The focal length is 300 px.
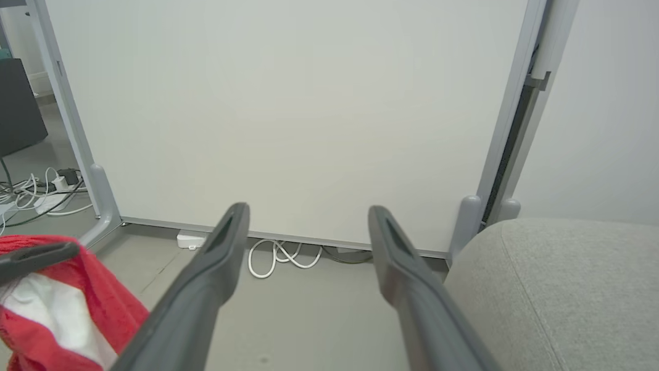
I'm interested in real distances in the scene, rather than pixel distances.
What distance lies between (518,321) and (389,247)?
276 millimetres

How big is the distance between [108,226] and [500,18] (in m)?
1.036

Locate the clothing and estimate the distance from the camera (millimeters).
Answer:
(55, 323), 151 millimeters

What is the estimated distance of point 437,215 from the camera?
0.709 m

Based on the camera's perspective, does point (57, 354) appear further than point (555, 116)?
No

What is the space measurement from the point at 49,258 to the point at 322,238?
2.125 feet

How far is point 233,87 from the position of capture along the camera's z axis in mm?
637

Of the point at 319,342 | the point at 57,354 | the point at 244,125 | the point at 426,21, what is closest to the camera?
the point at 57,354

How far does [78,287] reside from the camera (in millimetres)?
173

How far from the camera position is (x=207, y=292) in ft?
0.236

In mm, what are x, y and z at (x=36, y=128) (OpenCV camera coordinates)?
(-1760, -350, 1670)

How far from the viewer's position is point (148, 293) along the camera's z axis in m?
0.693

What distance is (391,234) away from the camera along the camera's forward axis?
9.2cm

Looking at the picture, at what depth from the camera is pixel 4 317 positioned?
138mm

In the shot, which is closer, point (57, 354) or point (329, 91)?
point (57, 354)

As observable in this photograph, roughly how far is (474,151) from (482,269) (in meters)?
0.330

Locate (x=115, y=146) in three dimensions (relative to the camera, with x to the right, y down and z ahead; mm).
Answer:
(-550, -101, 742)

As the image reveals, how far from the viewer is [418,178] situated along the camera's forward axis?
2.209 ft
